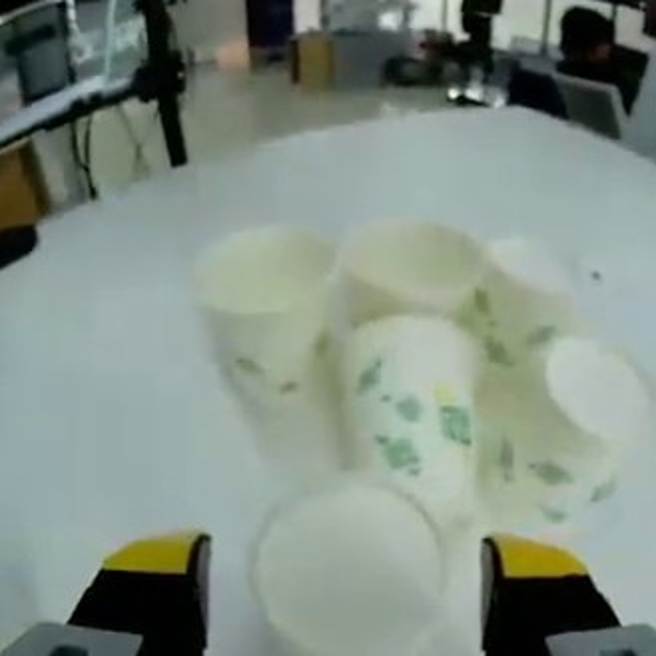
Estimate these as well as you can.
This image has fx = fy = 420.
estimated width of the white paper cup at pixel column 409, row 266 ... 2.7 inches
